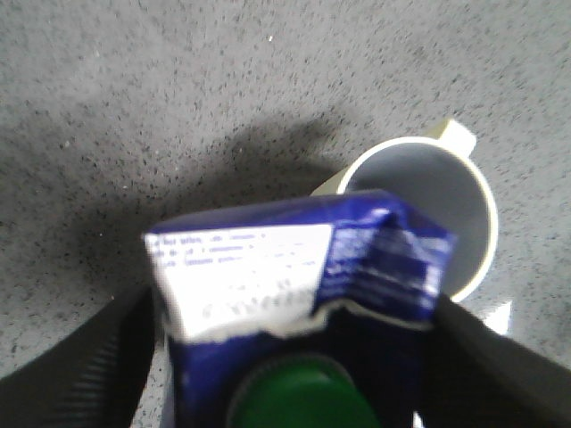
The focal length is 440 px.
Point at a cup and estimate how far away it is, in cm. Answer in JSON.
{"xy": [429, 171], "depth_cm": 24.2}
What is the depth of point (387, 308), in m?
0.089
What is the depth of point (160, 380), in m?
0.278
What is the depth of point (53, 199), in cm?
28.2
